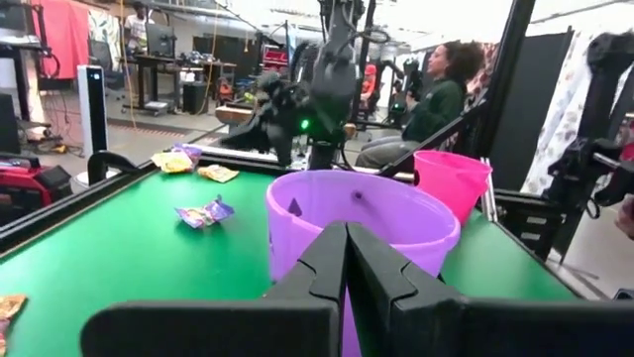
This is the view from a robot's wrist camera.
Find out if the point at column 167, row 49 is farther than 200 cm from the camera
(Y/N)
Y.
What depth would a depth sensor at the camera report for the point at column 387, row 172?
77 cm.
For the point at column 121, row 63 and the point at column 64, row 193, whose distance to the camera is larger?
The point at column 121, row 63.
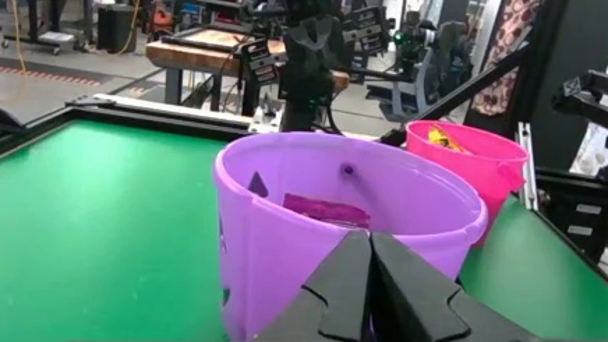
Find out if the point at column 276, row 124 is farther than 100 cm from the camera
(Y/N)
N.
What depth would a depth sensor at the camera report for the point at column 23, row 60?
417 cm.
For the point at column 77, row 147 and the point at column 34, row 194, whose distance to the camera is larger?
The point at column 77, row 147.
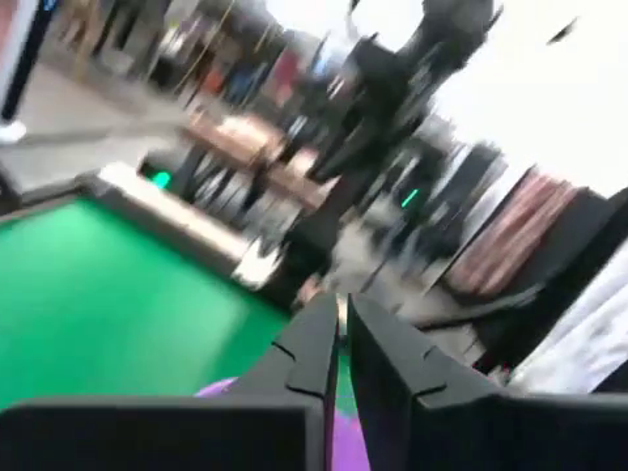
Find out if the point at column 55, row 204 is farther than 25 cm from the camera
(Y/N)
Y.
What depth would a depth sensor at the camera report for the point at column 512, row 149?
347 cm.
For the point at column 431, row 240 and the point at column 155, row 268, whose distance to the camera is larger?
The point at column 431, row 240.
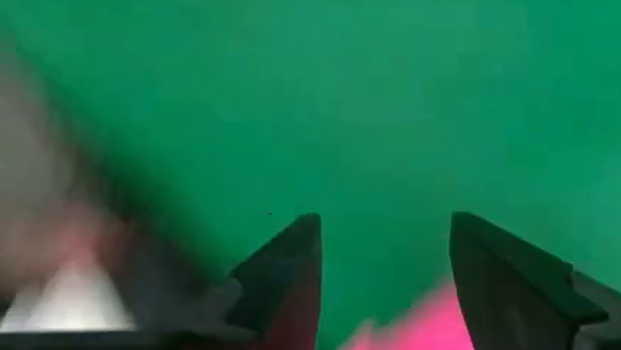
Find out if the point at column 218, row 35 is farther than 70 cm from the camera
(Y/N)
N.
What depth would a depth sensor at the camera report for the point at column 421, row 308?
31 cm.
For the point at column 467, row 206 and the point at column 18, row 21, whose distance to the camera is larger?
The point at column 18, row 21.
